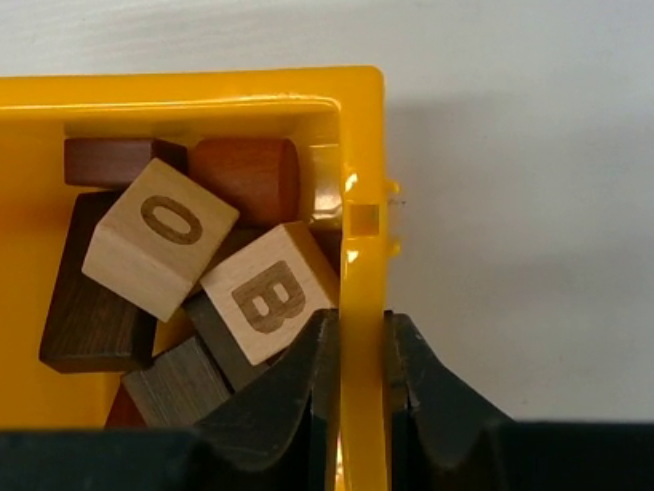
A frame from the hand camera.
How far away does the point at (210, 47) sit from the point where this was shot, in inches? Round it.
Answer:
9
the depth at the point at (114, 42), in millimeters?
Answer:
226
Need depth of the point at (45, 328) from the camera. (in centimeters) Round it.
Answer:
18
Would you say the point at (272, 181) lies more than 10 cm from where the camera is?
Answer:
Yes
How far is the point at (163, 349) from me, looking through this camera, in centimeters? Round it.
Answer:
19
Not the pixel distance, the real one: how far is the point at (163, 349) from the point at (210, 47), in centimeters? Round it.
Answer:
11
